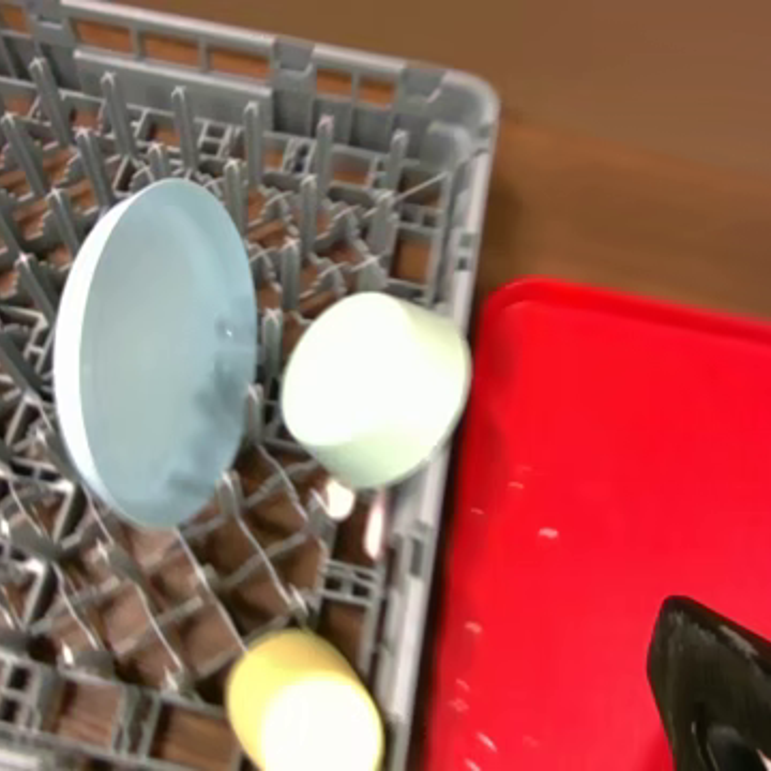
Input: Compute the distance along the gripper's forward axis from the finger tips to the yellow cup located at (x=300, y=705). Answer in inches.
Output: 6 in
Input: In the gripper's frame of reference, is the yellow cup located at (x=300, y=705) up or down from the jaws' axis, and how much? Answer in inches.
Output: down: 8 in
